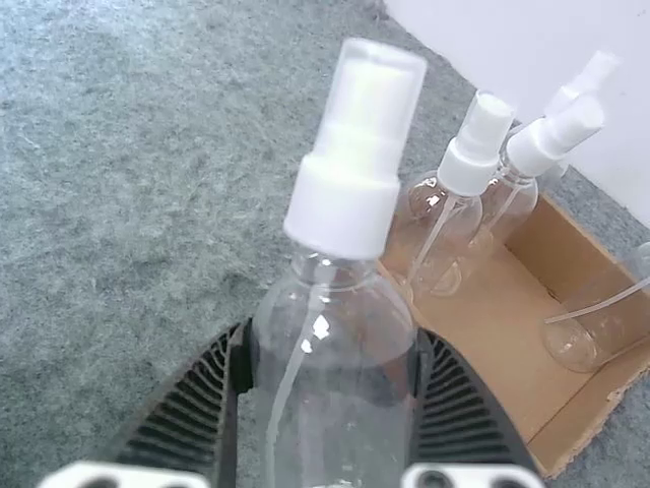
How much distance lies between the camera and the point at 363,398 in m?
0.115

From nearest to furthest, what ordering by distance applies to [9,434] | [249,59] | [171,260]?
[9,434], [171,260], [249,59]

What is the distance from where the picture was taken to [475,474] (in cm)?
7.4

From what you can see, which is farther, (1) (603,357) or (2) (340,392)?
(1) (603,357)

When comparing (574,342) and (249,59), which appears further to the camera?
(249,59)

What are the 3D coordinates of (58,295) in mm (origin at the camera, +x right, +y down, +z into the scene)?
(-147, 27, 244)

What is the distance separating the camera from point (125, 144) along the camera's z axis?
31.7 centimetres

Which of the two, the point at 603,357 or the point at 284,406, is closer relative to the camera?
the point at 284,406

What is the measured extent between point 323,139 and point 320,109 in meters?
0.320

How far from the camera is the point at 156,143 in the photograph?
32.5cm

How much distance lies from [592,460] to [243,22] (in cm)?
45.9

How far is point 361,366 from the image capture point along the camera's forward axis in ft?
0.366

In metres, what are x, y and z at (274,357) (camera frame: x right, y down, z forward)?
(-0.015, 0.028, 0.114)

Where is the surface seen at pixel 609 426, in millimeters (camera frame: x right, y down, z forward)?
(174, 115, 291)

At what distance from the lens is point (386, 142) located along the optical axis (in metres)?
0.095

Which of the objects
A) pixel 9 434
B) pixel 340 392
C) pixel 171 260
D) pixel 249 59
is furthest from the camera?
pixel 249 59

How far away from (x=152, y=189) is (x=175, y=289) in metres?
0.077

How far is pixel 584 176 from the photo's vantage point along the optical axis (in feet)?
1.507

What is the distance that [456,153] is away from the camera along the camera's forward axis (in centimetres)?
19.7

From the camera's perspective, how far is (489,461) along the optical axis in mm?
80

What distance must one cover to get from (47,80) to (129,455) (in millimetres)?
344

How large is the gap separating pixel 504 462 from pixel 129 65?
39.1 centimetres
